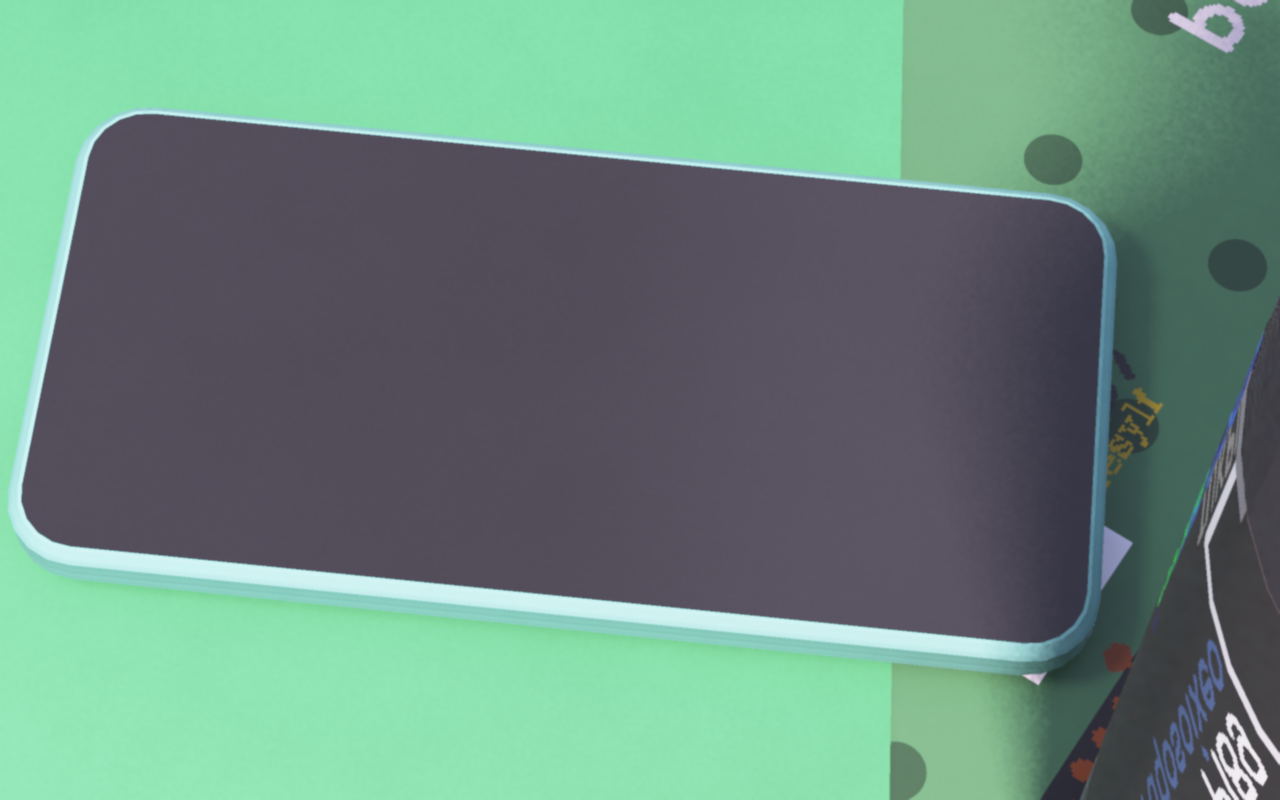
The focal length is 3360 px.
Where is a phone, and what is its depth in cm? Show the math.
Location: (575, 391)
Endpoints: (40, 335), (1107, 441)
Size in pixels = √((1107 - 40)² + (441 - 335)²) = 1072 px
Physical size ≈ 14.7 cm
Depth = focal length × physical size / size in pixels = 3360 × 14.7 / 1072 = 46.1 cm
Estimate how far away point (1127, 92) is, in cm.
49.2
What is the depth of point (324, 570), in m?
0.449
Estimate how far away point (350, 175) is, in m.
0.475
